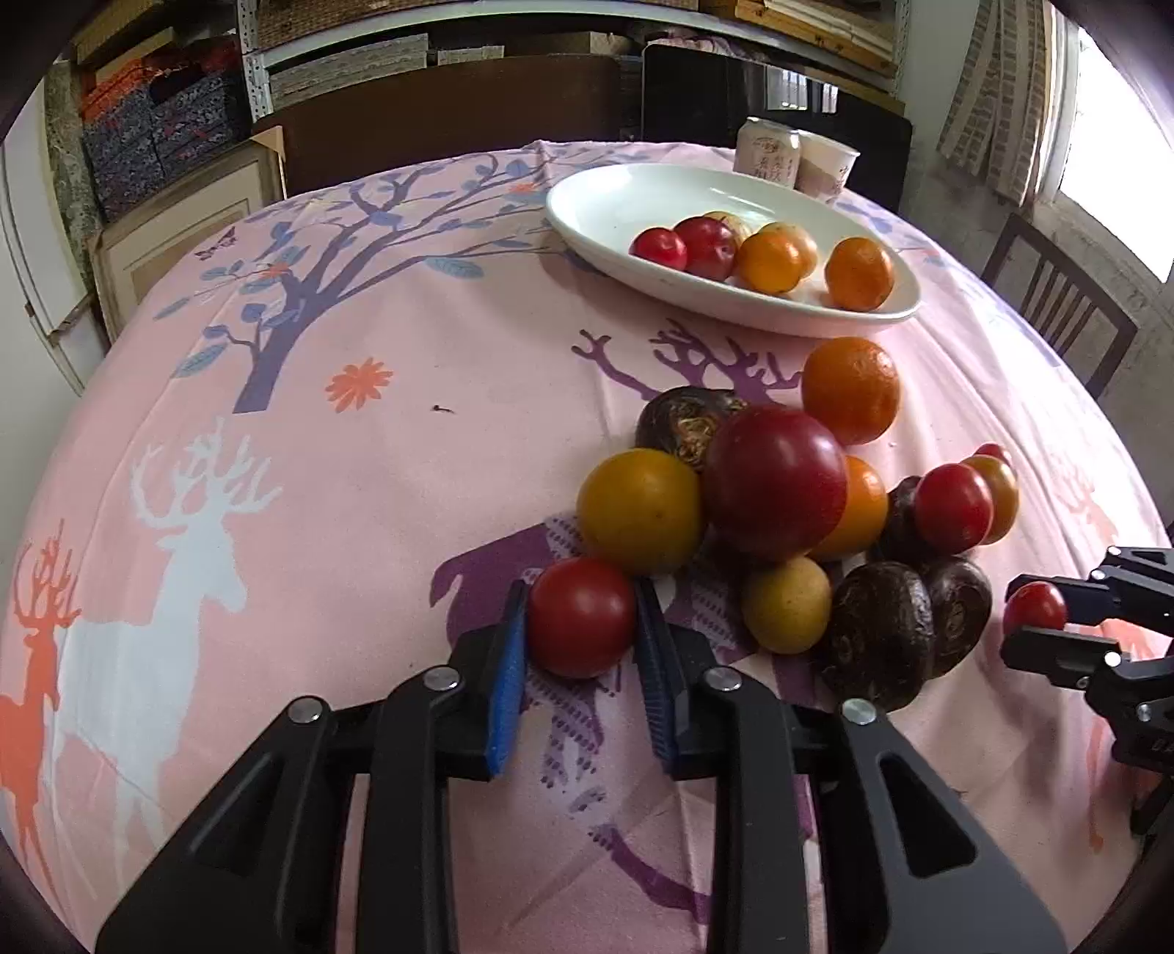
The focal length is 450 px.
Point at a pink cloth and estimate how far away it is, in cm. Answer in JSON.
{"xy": [352, 419], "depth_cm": 16.9}
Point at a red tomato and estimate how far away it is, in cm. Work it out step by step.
Position in the image: (580, 614)
Endpoints: (527, 617), (635, 617)
Apparent size = 635 - 527 = 108 px
Physical size ≈ 2.6 cm
Depth = focal length × physical size / apparent size = 450 × 2.6 / 108 = 10.8 cm
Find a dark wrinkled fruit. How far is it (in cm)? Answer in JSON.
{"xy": [874, 654], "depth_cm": 9.3}
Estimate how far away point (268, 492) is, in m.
0.147
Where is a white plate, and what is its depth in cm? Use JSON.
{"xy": [596, 210], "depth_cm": 27.6}
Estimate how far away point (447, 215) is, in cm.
31.1
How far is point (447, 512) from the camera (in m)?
0.146
